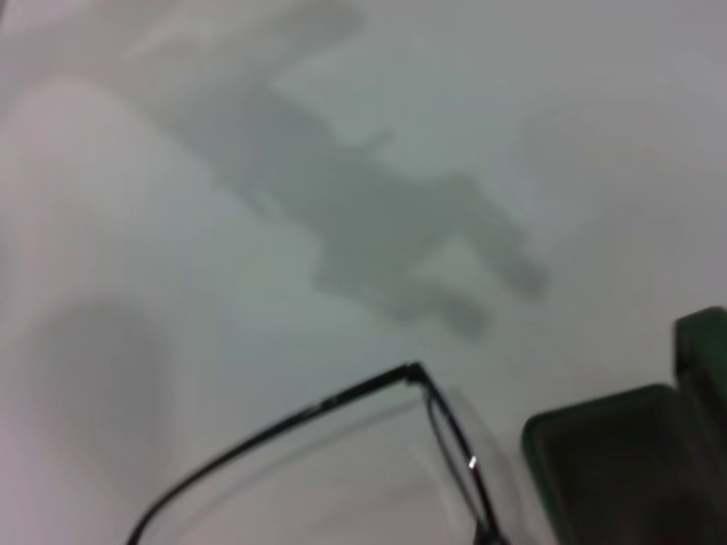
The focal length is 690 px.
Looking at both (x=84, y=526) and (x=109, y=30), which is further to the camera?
(x=109, y=30)

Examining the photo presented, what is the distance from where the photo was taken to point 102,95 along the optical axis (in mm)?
427

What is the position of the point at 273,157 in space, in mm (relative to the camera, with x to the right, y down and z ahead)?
(-55, -66, 387)

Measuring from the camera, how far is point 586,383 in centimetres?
29.7

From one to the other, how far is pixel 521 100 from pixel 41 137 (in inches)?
11.10

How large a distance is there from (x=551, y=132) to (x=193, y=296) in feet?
0.696

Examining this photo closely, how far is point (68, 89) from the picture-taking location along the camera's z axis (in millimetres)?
433

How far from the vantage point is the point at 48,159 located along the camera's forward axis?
39.8 cm

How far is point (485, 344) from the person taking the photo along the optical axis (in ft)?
1.020

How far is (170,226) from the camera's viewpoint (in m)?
0.364

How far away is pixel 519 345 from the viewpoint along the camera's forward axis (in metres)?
0.309

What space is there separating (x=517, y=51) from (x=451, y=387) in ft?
0.752

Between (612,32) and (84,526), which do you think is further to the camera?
(612,32)

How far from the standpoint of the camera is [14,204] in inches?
15.00

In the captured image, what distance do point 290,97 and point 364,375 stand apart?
0.191 metres

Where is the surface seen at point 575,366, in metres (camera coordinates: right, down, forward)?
(0.089, 0.040, 0.302)

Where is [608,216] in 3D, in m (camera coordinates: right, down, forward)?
(0.119, -0.029, 0.347)

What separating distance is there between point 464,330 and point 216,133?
0.627 feet

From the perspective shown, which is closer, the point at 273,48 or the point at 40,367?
the point at 40,367

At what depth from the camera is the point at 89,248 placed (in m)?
0.360

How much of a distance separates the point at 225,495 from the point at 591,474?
145 mm
